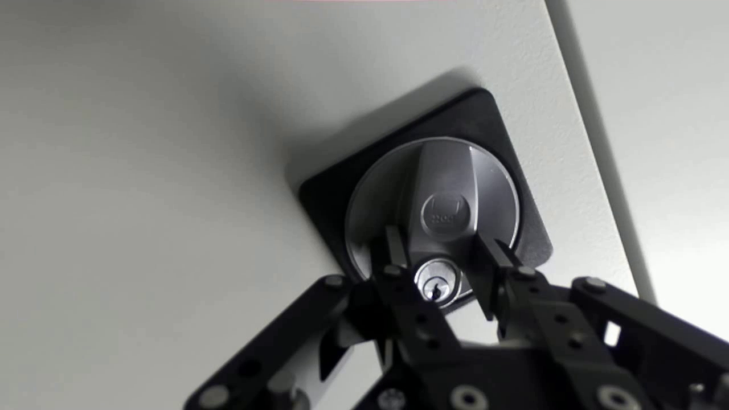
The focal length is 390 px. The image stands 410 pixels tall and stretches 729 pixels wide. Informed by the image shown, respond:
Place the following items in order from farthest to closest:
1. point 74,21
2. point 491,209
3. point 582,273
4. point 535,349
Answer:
point 582,273 → point 491,209 → point 74,21 → point 535,349

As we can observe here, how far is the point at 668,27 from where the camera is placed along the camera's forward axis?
161mm

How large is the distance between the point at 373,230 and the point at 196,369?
10.9cm

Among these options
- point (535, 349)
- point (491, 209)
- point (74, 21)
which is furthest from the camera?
point (491, 209)

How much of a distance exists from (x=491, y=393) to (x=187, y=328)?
0.149m

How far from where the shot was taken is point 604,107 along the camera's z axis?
0.169m

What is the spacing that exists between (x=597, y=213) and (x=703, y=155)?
55 millimetres

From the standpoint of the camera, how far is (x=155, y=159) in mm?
151

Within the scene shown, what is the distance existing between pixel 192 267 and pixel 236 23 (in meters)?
0.100

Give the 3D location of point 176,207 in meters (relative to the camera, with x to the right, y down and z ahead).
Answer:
(-0.074, 0.001, 0.159)

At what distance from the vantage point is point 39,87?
0.452 feet

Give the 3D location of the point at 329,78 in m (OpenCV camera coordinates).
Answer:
(-0.011, -0.048, 0.150)

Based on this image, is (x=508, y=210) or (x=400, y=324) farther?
(x=508, y=210)

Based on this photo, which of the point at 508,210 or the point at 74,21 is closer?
the point at 74,21

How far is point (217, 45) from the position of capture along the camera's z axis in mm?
141

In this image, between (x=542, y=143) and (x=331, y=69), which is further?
(x=542, y=143)

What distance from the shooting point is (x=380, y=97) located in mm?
155

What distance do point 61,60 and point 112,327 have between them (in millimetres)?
111

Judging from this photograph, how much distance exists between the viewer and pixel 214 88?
0.478ft

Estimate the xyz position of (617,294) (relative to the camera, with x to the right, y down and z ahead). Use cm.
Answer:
(7.7, 2.7, 11.6)

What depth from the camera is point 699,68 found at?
0.551ft

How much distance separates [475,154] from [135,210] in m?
0.140

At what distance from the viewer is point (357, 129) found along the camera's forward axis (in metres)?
0.158
